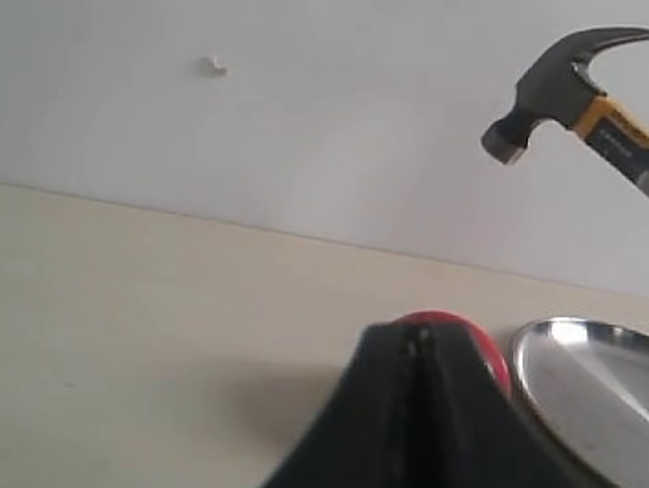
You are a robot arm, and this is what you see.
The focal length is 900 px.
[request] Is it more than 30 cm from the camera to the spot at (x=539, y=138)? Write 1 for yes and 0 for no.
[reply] 1
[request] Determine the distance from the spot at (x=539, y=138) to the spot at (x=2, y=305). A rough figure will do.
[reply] 44 cm
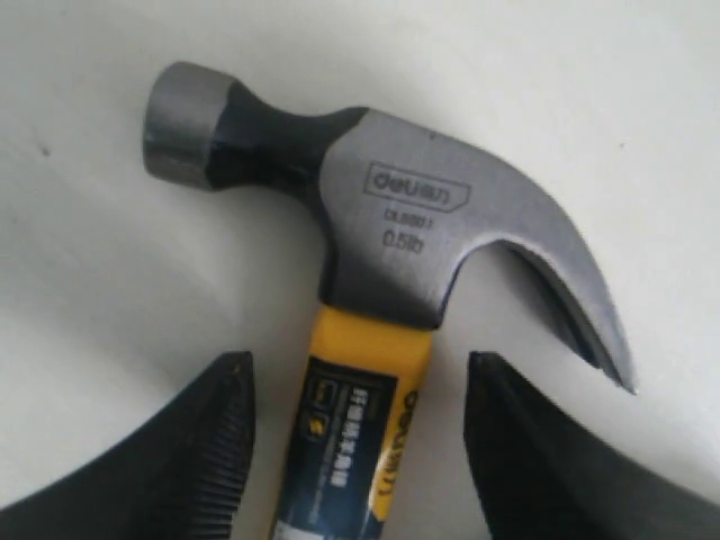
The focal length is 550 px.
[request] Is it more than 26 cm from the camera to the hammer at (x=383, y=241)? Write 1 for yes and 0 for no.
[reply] 0
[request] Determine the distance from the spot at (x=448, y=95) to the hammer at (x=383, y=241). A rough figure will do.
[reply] 4 cm
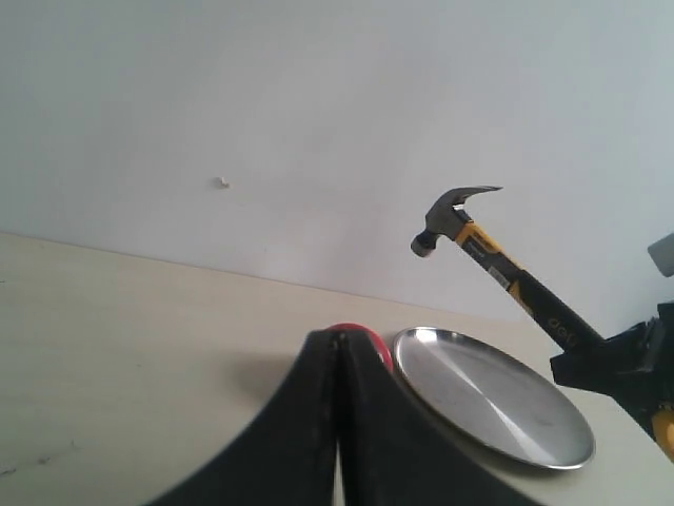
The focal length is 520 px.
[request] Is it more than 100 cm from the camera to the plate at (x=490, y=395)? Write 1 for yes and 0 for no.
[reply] 0
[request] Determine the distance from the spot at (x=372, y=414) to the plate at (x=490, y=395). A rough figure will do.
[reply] 64 cm
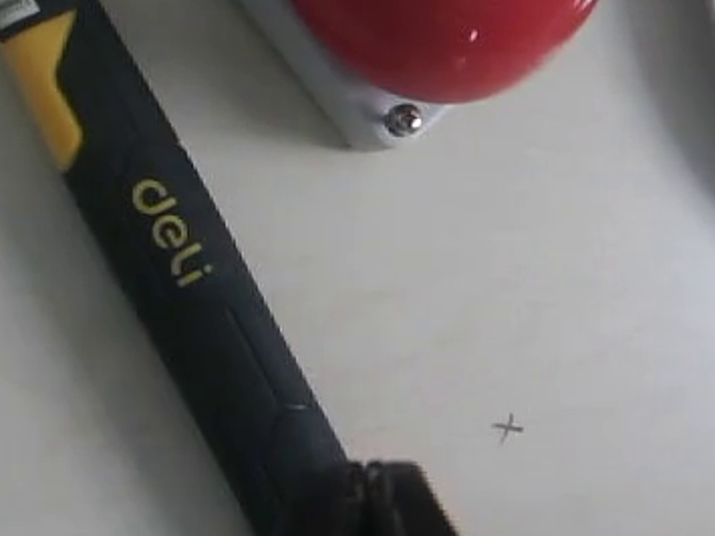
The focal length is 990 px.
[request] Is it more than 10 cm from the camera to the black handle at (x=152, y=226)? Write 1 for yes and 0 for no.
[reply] 1
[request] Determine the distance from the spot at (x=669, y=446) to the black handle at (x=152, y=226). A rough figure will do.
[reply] 18 cm
